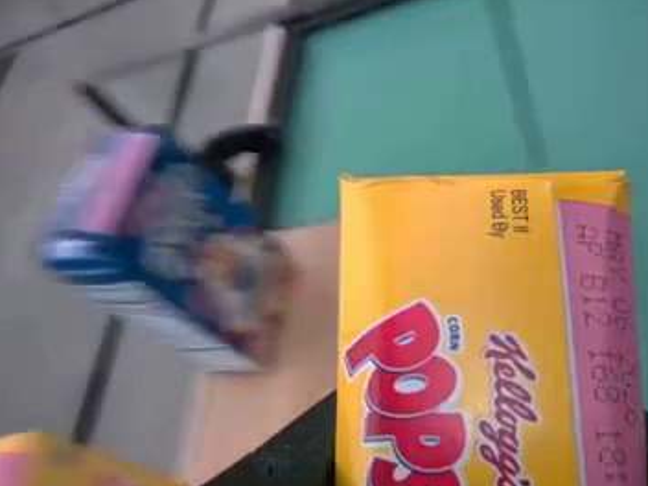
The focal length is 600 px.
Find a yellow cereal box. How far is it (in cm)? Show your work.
Pixel: (466, 404)
Opposite edges: (337, 397), (641, 397)
Apparent size = 641 - 337 = 304 px
True size ≈ 3.7 cm
Depth = focal length × true size / apparent size = 600 × 3.7 / 304 = 7.3 cm
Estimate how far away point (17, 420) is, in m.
1.680
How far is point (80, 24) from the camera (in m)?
2.841
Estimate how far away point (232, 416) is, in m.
0.323
